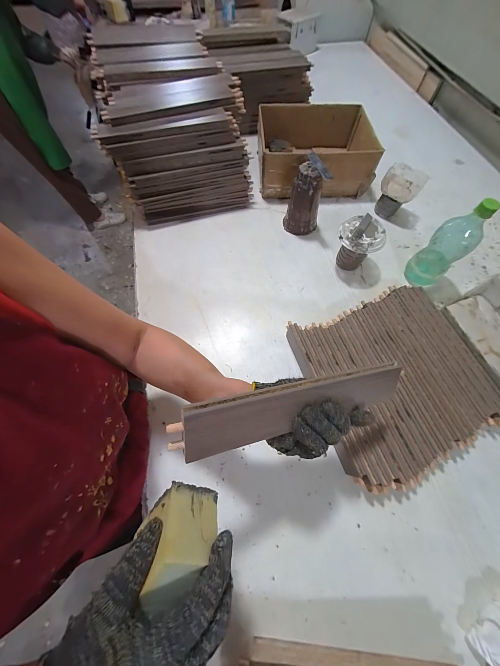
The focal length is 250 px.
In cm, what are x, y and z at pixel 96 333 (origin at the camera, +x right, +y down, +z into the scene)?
(-16.9, 0.1, 27.2)

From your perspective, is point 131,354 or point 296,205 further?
point 296,205

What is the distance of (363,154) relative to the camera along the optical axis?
2.150ft

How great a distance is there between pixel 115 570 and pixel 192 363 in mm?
200

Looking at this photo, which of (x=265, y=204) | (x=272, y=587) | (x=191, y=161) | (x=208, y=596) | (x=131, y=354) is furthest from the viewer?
(x=265, y=204)

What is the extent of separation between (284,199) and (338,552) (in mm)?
837

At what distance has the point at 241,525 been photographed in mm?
410

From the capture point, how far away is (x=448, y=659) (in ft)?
1.138

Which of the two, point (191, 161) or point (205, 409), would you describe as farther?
point (191, 161)

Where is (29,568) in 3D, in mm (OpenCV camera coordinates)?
(-184, 196, 205)

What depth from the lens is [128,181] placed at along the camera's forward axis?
60.1cm

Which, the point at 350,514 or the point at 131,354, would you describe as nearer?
the point at 131,354

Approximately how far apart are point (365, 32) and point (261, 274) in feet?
5.567

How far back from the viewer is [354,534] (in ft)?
1.338

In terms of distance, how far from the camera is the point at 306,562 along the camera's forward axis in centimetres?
39.0

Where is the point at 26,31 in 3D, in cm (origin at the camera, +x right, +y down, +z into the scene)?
(-110.1, -148.3, 121.5)

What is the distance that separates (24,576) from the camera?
0.669 ft

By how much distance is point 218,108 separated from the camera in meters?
0.578

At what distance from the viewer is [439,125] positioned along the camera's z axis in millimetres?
912

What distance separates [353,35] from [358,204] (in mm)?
1300

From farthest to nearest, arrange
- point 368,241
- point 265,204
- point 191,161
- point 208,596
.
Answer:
point 265,204, point 191,161, point 368,241, point 208,596

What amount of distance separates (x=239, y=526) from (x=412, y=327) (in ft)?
1.638

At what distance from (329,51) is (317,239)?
1.205 metres
